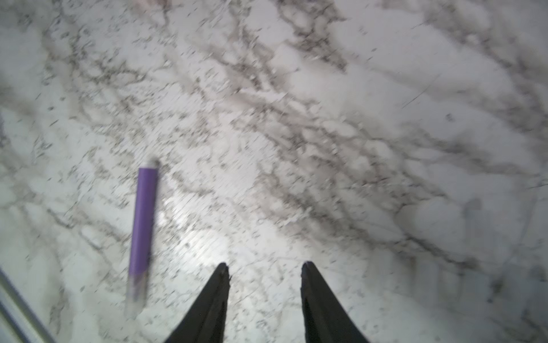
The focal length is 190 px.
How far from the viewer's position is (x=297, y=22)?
0.678 feet

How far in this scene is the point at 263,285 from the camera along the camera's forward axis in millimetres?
184

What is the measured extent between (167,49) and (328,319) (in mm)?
255

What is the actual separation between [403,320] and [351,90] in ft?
0.696

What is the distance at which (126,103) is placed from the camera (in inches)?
8.06

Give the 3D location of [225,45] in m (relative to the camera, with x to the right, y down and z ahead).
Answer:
(-0.044, -0.121, 0.207)

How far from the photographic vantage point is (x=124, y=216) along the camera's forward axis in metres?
0.194

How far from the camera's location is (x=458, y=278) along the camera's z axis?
18.0 cm

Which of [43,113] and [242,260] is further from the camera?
[43,113]

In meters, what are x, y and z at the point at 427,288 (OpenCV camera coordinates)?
(0.151, 0.107, 0.180)

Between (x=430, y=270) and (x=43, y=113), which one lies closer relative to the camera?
(x=430, y=270)

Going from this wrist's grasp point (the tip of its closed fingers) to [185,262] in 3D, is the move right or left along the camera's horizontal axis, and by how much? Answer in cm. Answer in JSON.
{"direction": "left", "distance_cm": 8.1}

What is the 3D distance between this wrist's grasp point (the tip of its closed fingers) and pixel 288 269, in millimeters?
101

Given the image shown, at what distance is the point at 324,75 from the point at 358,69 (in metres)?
0.036

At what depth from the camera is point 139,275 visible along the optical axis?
179 millimetres

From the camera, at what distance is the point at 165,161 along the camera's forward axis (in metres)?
0.198

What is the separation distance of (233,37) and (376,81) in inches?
6.22

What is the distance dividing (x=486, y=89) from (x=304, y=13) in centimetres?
20.1

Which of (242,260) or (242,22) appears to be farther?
(242,22)

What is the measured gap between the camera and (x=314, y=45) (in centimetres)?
20.4

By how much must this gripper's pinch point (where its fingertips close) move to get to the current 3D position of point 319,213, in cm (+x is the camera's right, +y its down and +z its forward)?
(5.1, -0.8, 9.4)

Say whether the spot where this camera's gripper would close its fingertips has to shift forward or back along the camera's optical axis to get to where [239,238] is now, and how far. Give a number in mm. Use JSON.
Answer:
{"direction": "forward", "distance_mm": 93}

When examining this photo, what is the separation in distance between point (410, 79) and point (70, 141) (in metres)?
0.362

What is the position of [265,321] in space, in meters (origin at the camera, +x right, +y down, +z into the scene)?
(-0.001, 0.136, 0.181)

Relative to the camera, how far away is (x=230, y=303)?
7.21 inches
